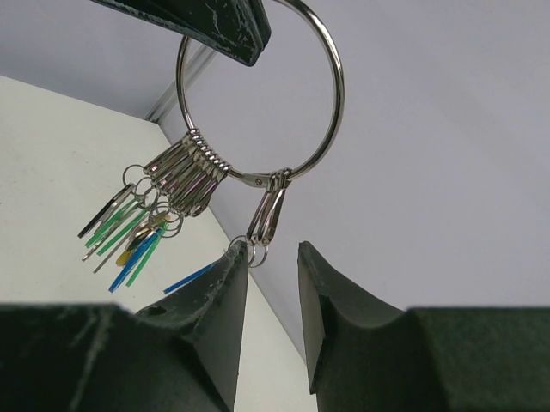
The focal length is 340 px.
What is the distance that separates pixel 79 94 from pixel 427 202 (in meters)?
0.79

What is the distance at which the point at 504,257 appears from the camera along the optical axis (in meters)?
0.55

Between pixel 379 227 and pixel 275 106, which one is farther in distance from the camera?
pixel 275 106

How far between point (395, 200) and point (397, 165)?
6.7 cm

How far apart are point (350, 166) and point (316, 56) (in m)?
0.26

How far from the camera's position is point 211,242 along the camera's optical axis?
0.72 metres

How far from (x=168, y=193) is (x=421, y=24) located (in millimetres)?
650

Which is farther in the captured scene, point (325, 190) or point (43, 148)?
point (325, 190)

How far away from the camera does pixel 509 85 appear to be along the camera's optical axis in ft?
1.81

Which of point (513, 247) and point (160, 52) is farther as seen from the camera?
point (160, 52)

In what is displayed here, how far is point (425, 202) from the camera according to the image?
60.9 centimetres

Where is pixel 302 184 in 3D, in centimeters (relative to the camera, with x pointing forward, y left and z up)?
(72.6, -5.6, 5.1)

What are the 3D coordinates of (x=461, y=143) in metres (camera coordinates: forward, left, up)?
(0.584, -0.325, 0.114)

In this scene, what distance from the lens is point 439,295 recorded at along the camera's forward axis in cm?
59.4

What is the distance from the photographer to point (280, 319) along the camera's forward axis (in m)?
0.71

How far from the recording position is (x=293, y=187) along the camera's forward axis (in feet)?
2.41

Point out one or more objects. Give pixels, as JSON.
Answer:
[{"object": "keyring", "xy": [331, 86]}]

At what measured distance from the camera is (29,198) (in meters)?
0.46
